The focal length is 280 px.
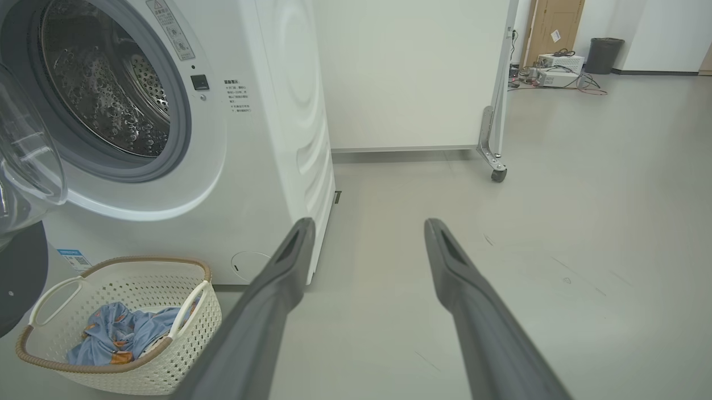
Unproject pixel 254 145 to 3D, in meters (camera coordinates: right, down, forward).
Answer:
(-0.165, -0.088, 0.459)

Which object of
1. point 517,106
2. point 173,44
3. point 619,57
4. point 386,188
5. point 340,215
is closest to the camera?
point 173,44

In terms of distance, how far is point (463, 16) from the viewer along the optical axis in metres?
0.910

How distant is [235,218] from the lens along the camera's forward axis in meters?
0.535

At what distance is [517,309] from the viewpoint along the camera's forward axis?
1.857 feet

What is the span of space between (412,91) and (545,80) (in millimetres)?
1726

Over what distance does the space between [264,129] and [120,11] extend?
234 mm

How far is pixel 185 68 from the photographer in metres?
0.424

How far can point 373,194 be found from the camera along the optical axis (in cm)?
101.9

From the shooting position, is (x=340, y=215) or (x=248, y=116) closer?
(x=248, y=116)

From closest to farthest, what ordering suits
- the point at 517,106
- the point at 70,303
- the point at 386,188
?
the point at 70,303
the point at 386,188
the point at 517,106

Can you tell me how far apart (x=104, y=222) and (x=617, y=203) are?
4.566ft

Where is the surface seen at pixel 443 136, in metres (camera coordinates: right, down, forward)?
(0.345, -0.252, 1.117)

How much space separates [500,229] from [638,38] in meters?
2.733

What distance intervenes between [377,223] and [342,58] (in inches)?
22.75

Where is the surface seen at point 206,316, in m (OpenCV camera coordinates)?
(-0.282, 0.220, 0.504)

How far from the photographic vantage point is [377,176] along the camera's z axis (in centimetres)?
112.6

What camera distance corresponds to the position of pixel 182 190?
1.746 ft

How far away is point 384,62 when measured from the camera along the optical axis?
98.9cm

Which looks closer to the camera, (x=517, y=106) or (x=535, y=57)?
(x=517, y=106)

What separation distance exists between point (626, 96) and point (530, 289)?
2143 millimetres

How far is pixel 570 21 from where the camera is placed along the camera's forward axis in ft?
8.123

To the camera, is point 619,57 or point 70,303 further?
point 619,57
